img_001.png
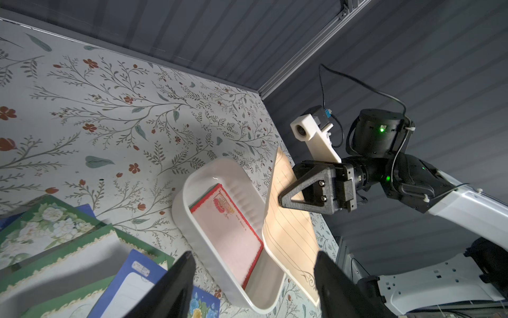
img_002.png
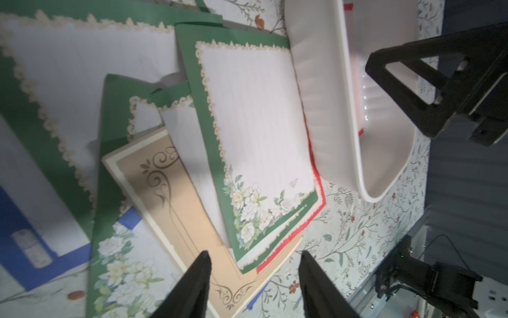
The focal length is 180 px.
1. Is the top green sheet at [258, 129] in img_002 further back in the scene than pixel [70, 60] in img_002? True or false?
true
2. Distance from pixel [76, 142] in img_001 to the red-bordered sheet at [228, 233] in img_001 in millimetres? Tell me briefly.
They're about 276 millimeters apart.
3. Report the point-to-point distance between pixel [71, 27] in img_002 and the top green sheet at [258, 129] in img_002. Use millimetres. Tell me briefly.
Around 120 millimeters, point to point.
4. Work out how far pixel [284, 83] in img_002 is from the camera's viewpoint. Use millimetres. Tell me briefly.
Around 177 millimeters.
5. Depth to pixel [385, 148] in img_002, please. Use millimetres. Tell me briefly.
I'd say 275 millimeters.
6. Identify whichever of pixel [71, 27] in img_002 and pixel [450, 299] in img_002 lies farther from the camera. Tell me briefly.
Pixel [450, 299] in img_002 is farther.
